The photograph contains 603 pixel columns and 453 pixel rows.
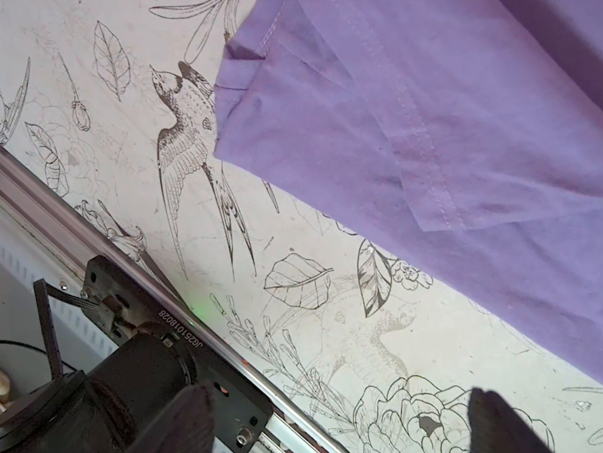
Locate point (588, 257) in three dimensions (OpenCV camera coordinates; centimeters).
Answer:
(13.8, 1.4, 18.6)

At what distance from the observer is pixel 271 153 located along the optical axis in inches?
9.81

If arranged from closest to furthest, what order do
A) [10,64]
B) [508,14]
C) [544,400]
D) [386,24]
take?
[508,14] → [386,24] → [544,400] → [10,64]

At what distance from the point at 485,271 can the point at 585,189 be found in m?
0.062

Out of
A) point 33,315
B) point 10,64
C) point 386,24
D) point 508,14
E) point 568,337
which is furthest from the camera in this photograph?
point 33,315

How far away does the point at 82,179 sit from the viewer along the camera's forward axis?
355 millimetres

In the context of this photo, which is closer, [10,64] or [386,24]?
[386,24]

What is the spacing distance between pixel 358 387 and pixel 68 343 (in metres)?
0.281

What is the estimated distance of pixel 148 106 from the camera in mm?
290

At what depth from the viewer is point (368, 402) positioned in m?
0.296

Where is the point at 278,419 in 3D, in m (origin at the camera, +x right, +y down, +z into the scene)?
(-0.016, 0.142, 0.349)

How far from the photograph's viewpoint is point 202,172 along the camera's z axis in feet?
0.949

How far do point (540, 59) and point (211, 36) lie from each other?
18.2cm

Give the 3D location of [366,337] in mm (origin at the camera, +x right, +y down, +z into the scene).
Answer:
(44, 67, 275)

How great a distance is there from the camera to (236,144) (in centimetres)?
25.7

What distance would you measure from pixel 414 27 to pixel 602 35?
0.079 m

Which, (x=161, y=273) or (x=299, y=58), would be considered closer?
(x=299, y=58)

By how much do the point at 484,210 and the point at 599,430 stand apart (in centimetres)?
13.7

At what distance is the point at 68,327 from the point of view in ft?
1.324

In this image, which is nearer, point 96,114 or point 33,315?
point 96,114

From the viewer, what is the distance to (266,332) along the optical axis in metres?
0.319

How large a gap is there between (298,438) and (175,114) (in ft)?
0.823

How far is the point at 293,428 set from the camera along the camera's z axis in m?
0.345
